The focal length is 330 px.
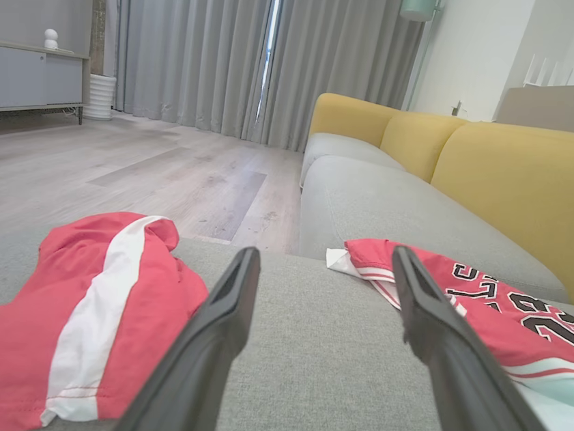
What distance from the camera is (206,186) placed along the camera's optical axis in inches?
74.90

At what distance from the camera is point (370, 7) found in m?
3.255

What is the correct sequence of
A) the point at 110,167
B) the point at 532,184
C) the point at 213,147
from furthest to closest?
the point at 213,147, the point at 110,167, the point at 532,184

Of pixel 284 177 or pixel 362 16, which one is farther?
pixel 362 16

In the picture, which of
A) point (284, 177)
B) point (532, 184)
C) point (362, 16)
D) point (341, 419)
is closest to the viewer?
point (341, 419)

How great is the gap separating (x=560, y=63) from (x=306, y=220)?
5.537 ft

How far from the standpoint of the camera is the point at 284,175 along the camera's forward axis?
254.0cm

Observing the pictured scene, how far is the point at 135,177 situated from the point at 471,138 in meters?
1.616

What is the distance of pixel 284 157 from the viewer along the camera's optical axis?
3176 mm

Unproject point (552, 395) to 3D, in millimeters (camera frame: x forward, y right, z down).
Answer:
(237, 215, 146)

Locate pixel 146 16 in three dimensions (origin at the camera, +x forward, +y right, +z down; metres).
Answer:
(3.402, -1.344, -1.914)

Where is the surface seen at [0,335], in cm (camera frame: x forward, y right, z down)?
(21.9, -18.0, 7.6)

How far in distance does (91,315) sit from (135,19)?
3958mm

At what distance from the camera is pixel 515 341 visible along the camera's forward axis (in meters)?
0.270

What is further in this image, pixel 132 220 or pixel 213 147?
pixel 213 147

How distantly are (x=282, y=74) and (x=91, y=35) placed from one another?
165.5 centimetres

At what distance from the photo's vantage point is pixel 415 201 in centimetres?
96.9

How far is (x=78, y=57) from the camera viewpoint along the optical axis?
8.134 ft

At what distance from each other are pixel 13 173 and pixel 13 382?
1.692m

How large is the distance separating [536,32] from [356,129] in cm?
139.6

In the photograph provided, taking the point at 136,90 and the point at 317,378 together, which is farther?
the point at 136,90

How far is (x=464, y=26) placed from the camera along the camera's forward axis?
2.334 m

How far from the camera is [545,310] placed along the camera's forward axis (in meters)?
0.363
